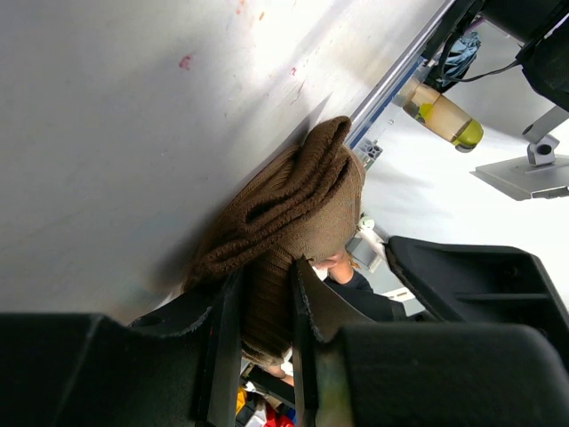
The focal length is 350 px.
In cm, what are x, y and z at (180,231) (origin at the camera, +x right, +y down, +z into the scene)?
(-2.8, 0.4, 9.5)

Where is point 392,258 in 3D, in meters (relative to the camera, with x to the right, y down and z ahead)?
(0.044, 0.017, 0.140)

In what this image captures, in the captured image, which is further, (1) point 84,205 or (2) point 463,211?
(2) point 463,211

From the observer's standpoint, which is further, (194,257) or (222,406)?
(194,257)

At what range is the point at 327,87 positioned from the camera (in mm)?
129

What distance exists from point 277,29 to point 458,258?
13.5 centimetres

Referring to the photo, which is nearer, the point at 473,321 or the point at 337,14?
the point at 337,14

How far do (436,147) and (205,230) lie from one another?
1.038 meters

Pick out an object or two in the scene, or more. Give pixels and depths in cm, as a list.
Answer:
- brown socks (298,209): 12.1 cm
- rail (391,80): 25.8 cm

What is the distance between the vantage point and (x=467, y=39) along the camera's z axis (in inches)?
25.65

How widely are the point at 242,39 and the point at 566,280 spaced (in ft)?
4.508

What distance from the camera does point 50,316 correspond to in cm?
3.4

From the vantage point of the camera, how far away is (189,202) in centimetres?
8.8

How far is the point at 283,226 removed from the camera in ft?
0.395

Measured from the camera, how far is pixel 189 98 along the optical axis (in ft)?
0.186

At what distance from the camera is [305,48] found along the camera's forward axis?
0.084 m

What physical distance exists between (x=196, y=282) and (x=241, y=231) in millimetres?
21

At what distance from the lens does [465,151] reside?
0.704 meters
